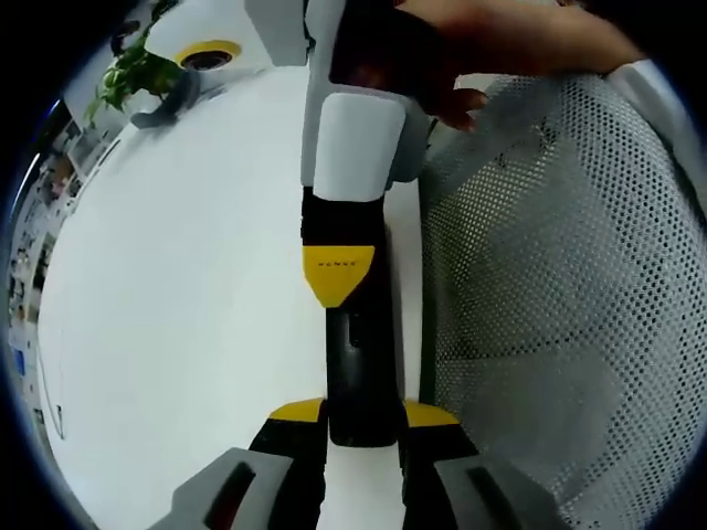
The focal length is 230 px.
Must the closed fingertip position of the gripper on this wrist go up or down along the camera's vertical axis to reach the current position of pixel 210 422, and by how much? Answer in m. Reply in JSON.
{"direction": "down", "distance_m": 0.049}

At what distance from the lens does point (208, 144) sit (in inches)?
8.52

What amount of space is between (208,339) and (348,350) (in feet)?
0.355

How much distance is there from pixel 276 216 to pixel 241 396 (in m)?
0.135

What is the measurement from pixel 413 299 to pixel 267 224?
122 millimetres

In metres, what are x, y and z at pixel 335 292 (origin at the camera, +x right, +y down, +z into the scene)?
(-0.013, 0.004, 0.099)

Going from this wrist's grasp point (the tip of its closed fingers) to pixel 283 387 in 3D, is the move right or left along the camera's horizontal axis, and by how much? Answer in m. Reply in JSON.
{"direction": "left", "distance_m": 0.048}

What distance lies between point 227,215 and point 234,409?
15.4 cm

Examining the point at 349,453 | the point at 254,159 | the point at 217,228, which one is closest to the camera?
the point at 349,453

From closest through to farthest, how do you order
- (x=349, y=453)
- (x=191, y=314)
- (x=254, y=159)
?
(x=349, y=453)
(x=191, y=314)
(x=254, y=159)

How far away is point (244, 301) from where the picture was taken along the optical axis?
5.76 inches

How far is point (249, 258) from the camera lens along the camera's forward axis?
15.7cm

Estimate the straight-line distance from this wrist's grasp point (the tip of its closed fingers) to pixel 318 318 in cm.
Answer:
4.2

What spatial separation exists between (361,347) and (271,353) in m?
0.065

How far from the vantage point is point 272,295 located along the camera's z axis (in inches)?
5.82

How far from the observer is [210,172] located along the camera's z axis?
0.638ft

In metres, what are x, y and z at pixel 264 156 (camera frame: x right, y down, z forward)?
(-0.102, -0.127, 0.197)

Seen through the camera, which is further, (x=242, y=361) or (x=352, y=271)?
(x=242, y=361)

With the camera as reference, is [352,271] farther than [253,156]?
No

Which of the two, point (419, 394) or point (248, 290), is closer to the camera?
point (419, 394)

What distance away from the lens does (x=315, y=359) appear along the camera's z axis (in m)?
0.134

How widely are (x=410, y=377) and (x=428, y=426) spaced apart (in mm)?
51

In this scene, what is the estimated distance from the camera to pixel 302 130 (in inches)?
8.29

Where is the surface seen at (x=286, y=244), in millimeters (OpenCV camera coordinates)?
(-56, -27, 161)

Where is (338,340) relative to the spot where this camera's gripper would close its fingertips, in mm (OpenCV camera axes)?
(-10, -22, -14)

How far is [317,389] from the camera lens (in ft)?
0.419

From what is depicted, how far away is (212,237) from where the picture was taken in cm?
16.5
